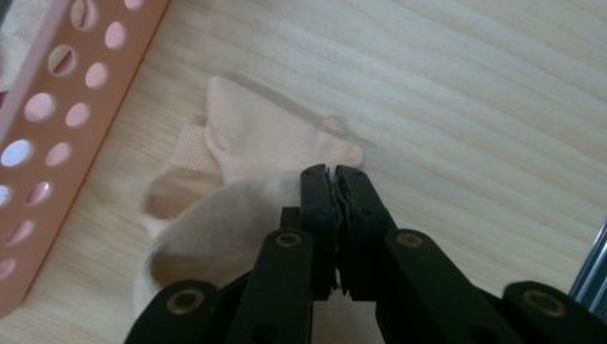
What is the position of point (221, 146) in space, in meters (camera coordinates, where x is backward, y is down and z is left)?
(-0.106, -0.008, 0.028)

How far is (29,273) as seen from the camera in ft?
0.402

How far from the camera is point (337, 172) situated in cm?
10.9

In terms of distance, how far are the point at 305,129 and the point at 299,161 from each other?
0.011 m

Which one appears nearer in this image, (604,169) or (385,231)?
(385,231)

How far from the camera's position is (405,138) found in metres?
0.129

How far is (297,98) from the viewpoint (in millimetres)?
129

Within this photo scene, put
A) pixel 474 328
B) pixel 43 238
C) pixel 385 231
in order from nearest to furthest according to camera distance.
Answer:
1. pixel 474 328
2. pixel 385 231
3. pixel 43 238

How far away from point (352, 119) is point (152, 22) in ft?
0.290

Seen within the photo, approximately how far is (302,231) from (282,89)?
0.236 feet

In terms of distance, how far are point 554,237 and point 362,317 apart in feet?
0.296

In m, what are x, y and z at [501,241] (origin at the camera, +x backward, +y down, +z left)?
(-0.130, 0.029, -0.084)

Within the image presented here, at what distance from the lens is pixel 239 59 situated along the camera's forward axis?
12.9 centimetres

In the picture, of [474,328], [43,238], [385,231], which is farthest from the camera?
[43,238]

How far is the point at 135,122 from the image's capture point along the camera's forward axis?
129 millimetres

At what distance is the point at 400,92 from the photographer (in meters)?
0.129

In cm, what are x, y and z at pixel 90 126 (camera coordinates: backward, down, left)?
(-11.5, -1.7, 7.9)

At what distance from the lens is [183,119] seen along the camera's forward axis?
0.129m

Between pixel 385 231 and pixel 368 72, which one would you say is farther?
pixel 368 72

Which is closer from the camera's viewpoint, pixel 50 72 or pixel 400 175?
pixel 50 72

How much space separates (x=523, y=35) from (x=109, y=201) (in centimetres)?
18.6

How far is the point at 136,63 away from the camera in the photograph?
4.90 inches

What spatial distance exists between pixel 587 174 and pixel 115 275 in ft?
0.667
